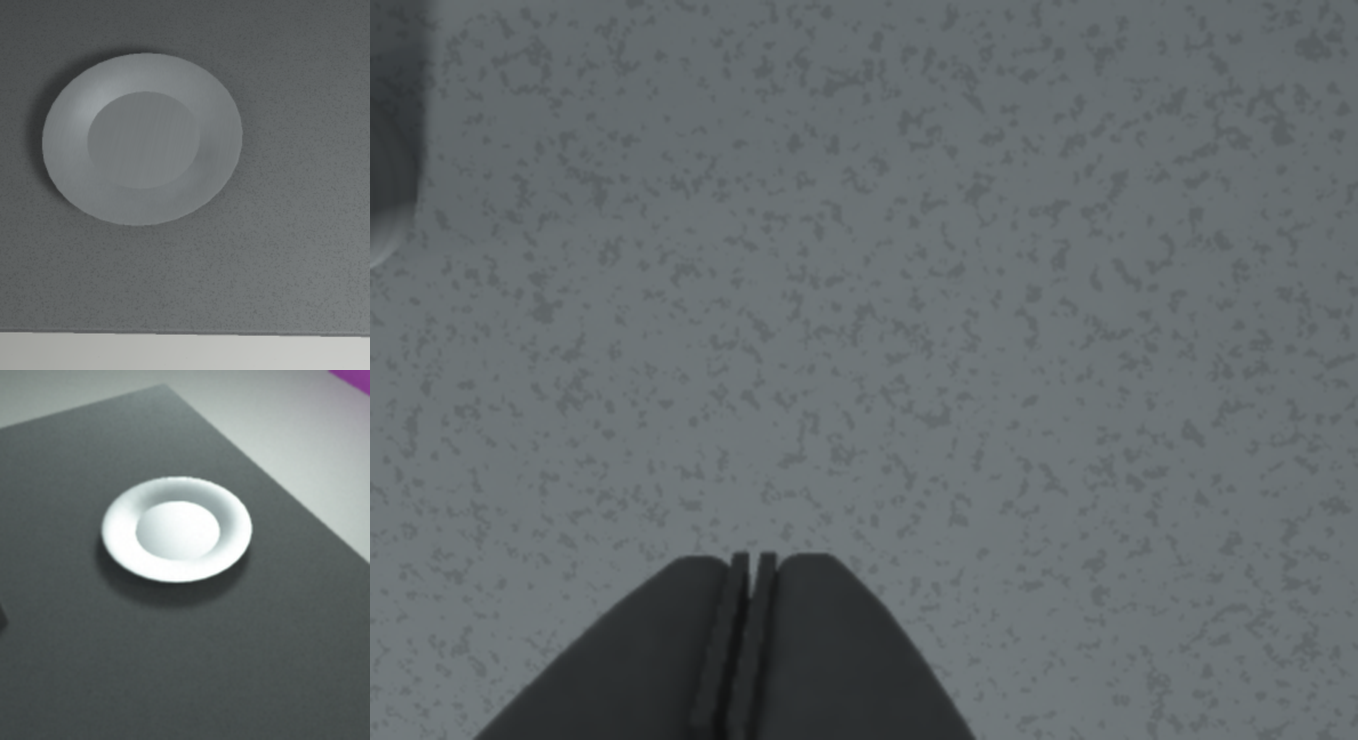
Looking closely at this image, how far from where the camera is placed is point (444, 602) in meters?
0.191

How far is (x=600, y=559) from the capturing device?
7.25 inches

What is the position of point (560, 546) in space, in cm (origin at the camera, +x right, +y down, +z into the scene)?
(-4.3, 2.5, 18.4)

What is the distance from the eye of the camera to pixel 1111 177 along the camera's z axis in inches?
6.16

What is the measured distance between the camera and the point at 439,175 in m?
0.171

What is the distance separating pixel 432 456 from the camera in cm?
18.4

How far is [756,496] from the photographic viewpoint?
0.581 ft

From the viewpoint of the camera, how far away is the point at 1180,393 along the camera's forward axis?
163mm

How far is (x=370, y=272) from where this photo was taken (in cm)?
17.7

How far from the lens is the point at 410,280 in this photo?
17.6cm

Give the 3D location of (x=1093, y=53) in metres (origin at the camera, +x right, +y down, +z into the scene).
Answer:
(0.027, -0.038, 0.153)
